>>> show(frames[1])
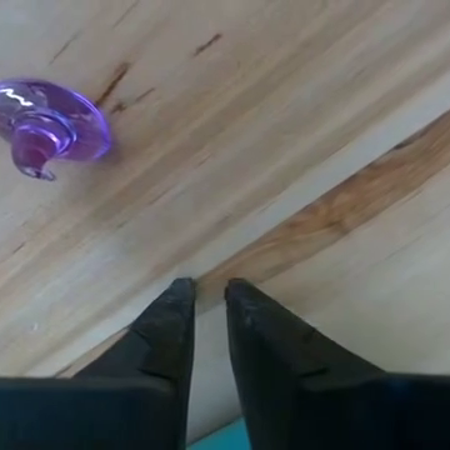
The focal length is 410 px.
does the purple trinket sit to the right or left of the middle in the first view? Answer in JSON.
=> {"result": "left"}
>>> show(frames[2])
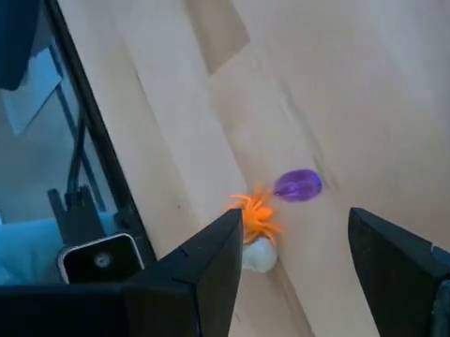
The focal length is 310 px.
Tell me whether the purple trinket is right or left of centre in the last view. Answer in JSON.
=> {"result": "right"}
